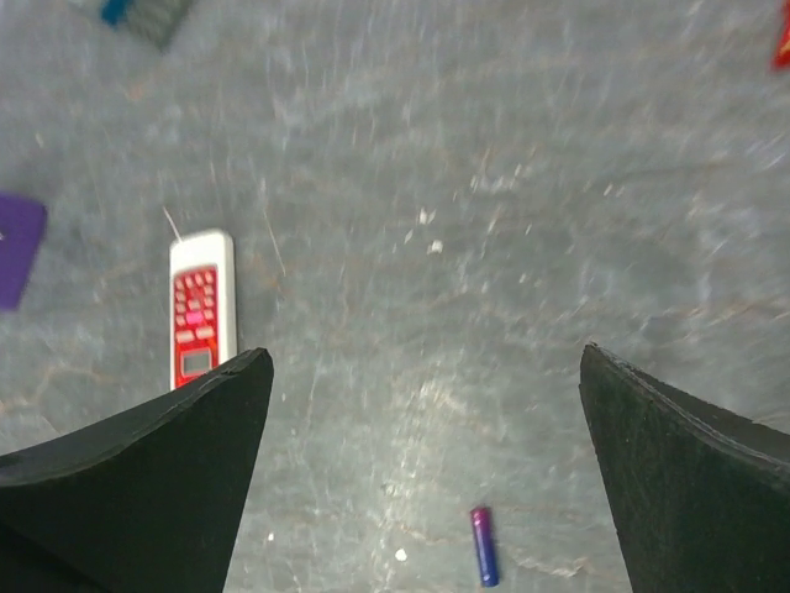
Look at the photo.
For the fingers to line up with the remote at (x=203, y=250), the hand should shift 6.9 inches left.
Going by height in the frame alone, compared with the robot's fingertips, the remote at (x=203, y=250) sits higher.
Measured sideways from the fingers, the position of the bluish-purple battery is 1.3 inches right.
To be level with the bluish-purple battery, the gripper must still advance 0.8 inches.
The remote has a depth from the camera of 16.5 inches.
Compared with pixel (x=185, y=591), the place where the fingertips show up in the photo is higher.
